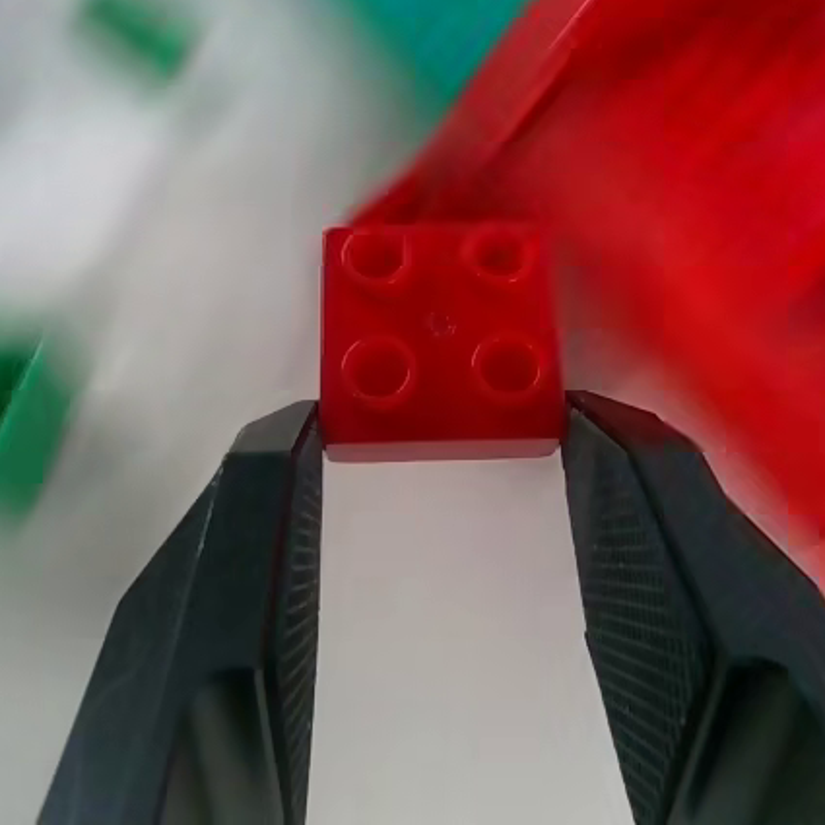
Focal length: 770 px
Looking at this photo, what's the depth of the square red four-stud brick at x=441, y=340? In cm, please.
9.7 cm.
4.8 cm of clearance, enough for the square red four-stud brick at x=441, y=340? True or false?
True.
